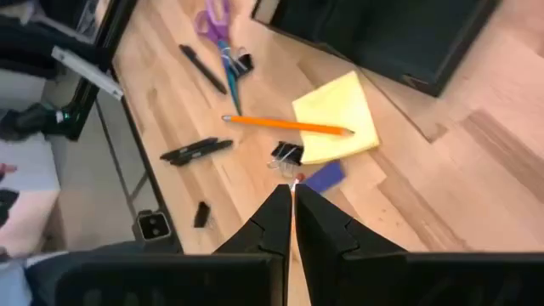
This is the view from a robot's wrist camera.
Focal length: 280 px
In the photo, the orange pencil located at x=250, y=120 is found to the left of the gripper.
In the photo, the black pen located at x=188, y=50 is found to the left of the gripper.
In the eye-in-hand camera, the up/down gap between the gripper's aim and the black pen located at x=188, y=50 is 2.0 inches up.
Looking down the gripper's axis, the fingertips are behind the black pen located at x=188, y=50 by 14.4 inches.
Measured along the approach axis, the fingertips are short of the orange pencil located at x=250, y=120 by 9.3 inches.
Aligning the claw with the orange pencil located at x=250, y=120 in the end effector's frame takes 1.4 inches left and 1.1 inches down.
